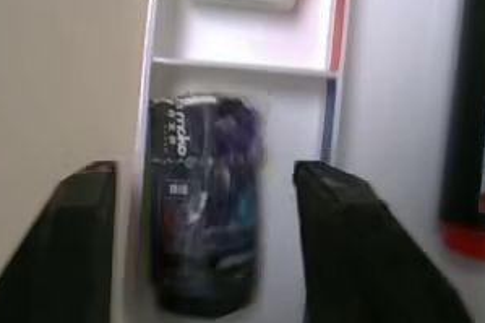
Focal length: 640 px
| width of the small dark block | 2 cm |
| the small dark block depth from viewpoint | 13 cm |
